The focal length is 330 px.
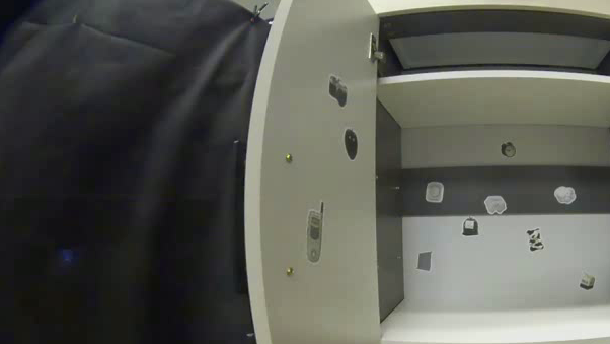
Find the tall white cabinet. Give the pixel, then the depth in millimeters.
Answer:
(516, 326), 360 millimeters

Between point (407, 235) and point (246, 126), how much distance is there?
548 mm

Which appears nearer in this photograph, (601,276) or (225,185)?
(601,276)

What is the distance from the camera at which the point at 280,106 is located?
24.8 centimetres

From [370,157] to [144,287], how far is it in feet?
1.901

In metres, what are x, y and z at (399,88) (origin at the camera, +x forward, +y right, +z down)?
(0.512, 0.146, -0.162)

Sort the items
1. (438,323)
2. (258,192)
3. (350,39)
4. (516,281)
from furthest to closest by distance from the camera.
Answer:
(516,281) → (438,323) → (350,39) → (258,192)

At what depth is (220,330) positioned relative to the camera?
736 mm

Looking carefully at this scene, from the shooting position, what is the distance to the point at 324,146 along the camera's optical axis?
312 mm

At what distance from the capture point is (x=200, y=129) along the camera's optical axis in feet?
2.607

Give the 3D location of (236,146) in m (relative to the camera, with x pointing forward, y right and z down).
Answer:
(0.866, -0.187, -0.082)

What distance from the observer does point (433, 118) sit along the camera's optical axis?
64.0 centimetres

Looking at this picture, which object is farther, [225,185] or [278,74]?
[225,185]

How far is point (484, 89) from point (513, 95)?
5.8 centimetres

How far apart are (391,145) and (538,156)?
322 mm

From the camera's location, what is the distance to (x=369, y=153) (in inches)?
16.98

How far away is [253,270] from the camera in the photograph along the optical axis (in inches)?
8.29

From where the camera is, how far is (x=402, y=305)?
0.576 metres
